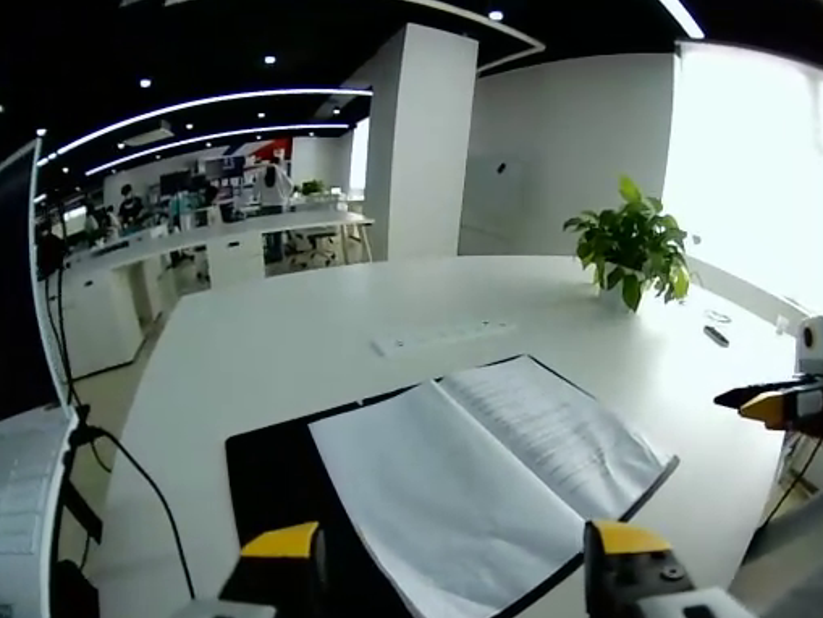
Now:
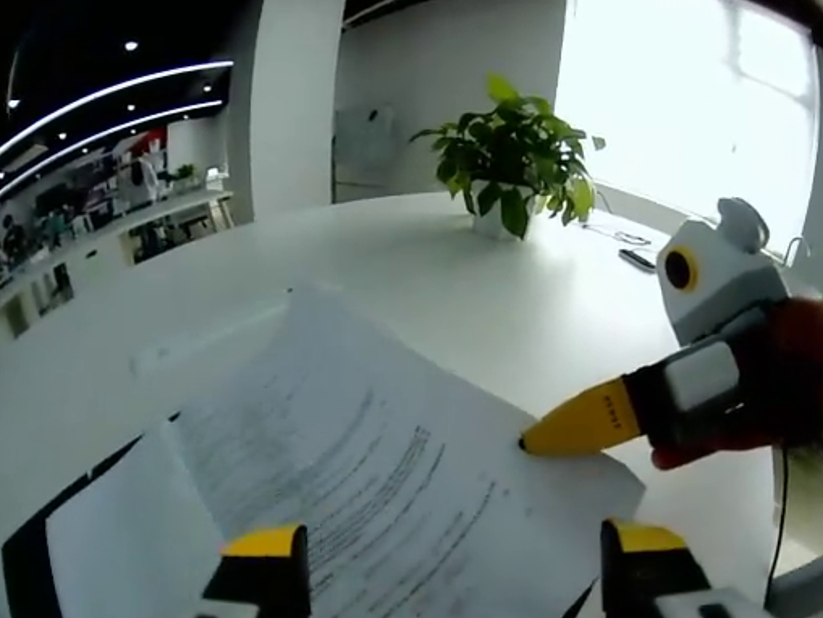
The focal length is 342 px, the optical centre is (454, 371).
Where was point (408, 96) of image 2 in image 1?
[533, 154]
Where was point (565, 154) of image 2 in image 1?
[671, 248]
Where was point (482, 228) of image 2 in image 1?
[605, 299]
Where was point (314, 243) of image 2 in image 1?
[486, 290]
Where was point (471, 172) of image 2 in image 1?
[605, 256]
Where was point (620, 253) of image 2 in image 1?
[704, 328]
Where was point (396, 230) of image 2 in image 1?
[544, 291]
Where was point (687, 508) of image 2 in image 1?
[713, 472]
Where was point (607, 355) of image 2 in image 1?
[681, 394]
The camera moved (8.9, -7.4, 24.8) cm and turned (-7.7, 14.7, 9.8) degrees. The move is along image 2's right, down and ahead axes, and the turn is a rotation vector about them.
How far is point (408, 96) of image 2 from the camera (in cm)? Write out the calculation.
Same point in image 1: (533, 154)
Lens distortion: too large to triangulate
Depth by eye ≈ 222.1 cm
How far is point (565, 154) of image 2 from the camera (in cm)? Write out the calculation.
Same point in image 1: (671, 248)
Lens distortion: too large to triangulate
Depth by eye ≈ 58.6 cm
